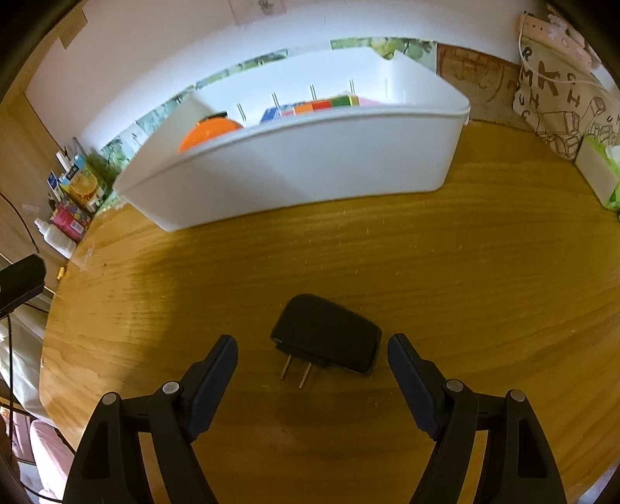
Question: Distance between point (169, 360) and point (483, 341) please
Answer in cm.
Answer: 22.6 cm

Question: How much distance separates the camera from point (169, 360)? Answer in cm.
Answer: 15.8 cm

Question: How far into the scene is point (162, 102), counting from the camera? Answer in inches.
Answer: 10.3 in

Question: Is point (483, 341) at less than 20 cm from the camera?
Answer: yes

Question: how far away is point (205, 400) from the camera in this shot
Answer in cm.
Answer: 7.2 cm

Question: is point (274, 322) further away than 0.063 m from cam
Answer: yes

